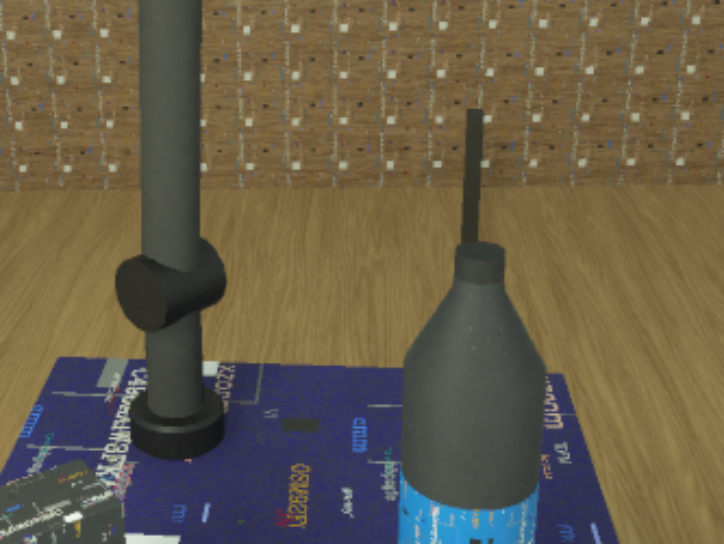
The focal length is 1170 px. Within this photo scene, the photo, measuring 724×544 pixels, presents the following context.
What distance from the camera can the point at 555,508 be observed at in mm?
1030

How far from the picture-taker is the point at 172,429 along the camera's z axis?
105.1cm

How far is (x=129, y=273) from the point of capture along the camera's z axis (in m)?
1.01

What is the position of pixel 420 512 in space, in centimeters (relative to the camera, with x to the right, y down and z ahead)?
(3.5, 15.3, 77.4)

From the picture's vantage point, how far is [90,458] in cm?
106.3

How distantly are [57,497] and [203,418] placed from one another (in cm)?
34.4

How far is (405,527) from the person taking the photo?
79.5 cm

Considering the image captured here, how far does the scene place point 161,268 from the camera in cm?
99.7

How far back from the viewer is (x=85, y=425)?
111.3 cm

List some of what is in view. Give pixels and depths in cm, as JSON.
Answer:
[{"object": "bottle", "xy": [470, 473], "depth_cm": 74.6}]

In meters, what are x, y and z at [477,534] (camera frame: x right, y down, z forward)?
(0.069, 0.162, 0.764)

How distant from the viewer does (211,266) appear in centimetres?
103.2
